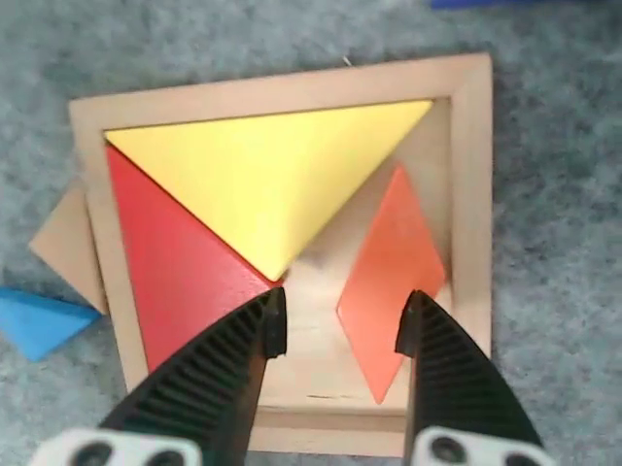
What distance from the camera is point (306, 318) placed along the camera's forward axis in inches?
6.22

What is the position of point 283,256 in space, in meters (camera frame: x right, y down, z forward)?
(-0.008, 0.010, 0.146)

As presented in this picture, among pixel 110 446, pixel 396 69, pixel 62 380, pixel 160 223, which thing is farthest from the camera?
pixel 62 380

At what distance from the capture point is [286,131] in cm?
13.7

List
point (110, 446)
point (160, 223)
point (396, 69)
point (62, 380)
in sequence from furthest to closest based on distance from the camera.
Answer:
point (62, 380), point (160, 223), point (396, 69), point (110, 446)

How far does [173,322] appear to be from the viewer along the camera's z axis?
162 mm

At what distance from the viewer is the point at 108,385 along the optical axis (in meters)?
0.188

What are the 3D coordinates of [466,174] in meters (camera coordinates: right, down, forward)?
(0.047, -0.016, 0.130)

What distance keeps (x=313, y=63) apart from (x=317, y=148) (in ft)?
0.093

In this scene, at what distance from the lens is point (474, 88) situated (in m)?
0.123

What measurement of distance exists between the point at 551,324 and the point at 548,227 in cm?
3.2

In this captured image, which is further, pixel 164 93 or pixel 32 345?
pixel 32 345

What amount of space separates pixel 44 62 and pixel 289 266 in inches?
4.74

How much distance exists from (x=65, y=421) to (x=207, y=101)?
6.27 inches

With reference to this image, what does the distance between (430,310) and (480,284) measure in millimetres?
31

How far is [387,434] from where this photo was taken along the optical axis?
0.512ft

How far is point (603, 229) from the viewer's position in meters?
0.129

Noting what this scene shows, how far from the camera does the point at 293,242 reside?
14.5cm

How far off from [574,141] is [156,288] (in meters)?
0.143

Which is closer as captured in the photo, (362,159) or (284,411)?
(362,159)

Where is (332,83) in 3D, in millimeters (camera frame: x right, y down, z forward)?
(8, -43, 131)

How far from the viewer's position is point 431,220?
0.456ft

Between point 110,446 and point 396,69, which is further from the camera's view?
point 396,69
